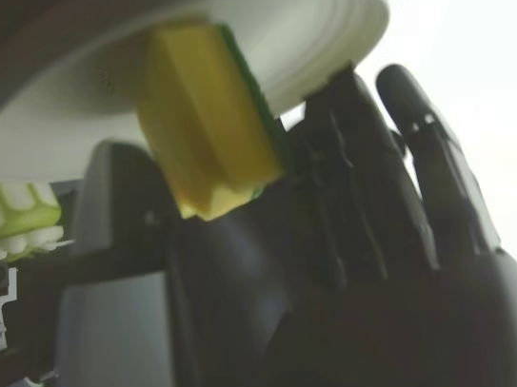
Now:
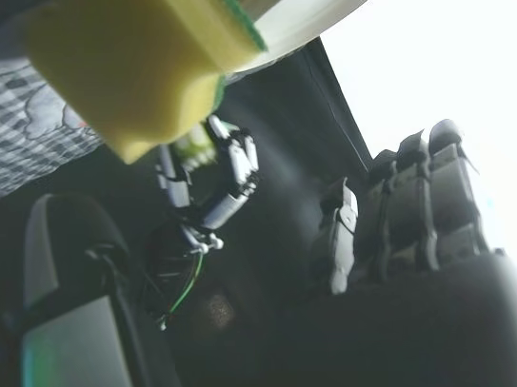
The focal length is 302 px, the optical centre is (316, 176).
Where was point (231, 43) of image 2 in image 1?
moved
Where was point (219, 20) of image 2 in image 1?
moved
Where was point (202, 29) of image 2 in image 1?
moved
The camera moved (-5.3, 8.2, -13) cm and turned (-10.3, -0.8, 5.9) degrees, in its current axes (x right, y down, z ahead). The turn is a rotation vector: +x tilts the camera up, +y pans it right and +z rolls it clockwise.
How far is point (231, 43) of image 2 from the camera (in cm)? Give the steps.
Same point in image 1: it moved, so can't triangulate
Depth by eye: about 9.5 cm
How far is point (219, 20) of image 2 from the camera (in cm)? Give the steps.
Same point in image 1: it moved, so can't triangulate
Depth by eye: about 9.4 cm
